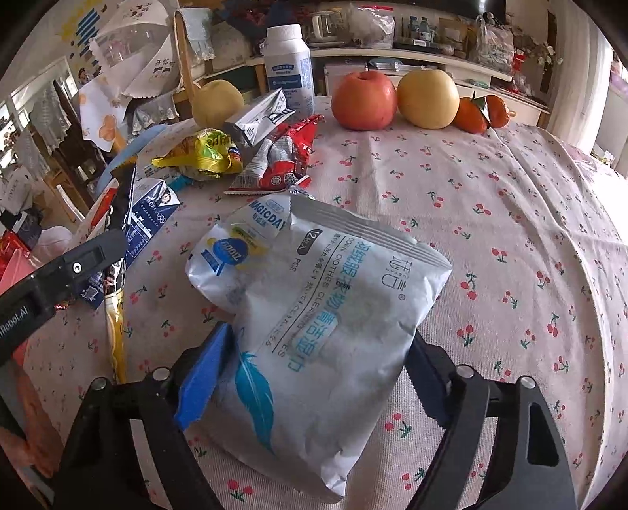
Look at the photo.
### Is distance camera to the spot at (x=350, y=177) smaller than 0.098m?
no

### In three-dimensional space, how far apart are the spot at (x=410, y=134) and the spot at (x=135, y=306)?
Looks like 31.4cm.

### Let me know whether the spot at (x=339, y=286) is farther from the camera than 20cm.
no

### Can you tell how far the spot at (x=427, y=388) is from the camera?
I'd say 7.2cm.

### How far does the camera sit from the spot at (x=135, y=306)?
It's 14.5cm away.

